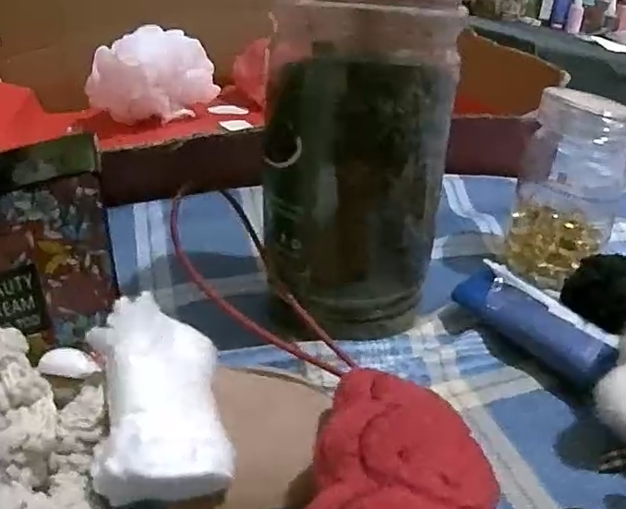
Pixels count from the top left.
Out of the spot at (89,282) and the spot at (44,90), which is closer in? Use a full sentence.
Answer:
Of the two, the spot at (89,282) and the spot at (44,90), the one nearest the camera is the spot at (89,282).
Is the separation between the spot at (348,3) and the camera under 60 millimetres? True or false?
Answer:
false
Which object lies further away from the lens, the spot at (245,231) or the spot at (379,413)? Use a full sentence.
Answer:
Of the pair the spot at (245,231) and the spot at (379,413), the one farther out is the spot at (245,231).
Tell me which of the spot at (157,337) and the spot at (161,66) is more distant from the lens. Use a full sentence.
Answer:
Between the spot at (157,337) and the spot at (161,66), the more distant from the lens is the spot at (161,66).
For the log: distance between the spot at (348,3) and the spot at (157,337)? Use a full sentence.
Answer:
A string stretched from the spot at (348,3) to the spot at (157,337) would measure 94 millimetres.
